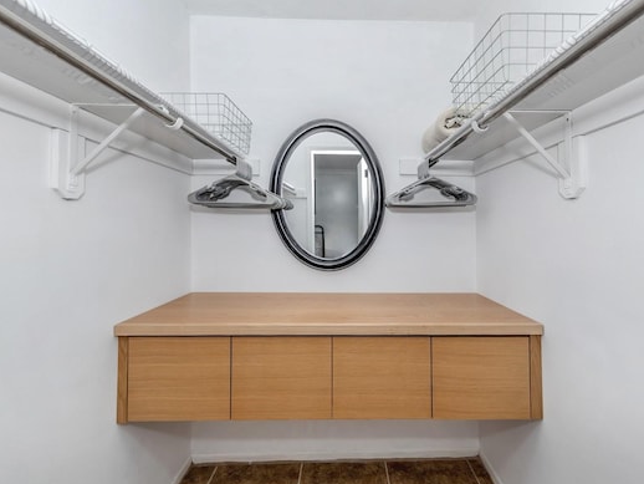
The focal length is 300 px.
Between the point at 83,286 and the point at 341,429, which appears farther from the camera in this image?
the point at 341,429

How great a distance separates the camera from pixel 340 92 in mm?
1810

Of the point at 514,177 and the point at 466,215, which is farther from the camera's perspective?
the point at 466,215

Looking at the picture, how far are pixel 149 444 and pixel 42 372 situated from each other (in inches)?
28.1

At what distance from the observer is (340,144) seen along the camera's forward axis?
1.78m

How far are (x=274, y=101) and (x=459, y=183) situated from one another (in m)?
1.16

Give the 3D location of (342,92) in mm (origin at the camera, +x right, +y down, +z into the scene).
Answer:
(112, -858, 1811)

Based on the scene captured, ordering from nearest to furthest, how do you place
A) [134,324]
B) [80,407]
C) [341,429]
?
1. [80,407]
2. [134,324]
3. [341,429]

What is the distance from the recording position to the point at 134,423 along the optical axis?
113 centimetres

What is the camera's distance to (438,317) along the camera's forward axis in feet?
3.90

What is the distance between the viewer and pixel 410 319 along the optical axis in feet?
3.85

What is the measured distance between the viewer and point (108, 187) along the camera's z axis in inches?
41.1

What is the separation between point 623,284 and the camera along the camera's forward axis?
84cm

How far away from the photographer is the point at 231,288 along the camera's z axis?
1.72m

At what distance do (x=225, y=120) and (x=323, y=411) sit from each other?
5.19ft

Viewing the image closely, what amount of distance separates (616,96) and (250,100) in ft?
5.12

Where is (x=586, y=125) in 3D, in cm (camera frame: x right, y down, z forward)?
(79, -35, 97)

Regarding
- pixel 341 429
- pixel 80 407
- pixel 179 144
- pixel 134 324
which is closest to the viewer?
pixel 80 407

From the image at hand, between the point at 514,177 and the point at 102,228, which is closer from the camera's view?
the point at 102,228

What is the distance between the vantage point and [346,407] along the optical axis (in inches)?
42.4

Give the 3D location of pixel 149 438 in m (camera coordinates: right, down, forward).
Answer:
(-0.76, 0.87, 1.24)

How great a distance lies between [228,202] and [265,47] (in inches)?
36.9

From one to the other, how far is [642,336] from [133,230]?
1632 mm
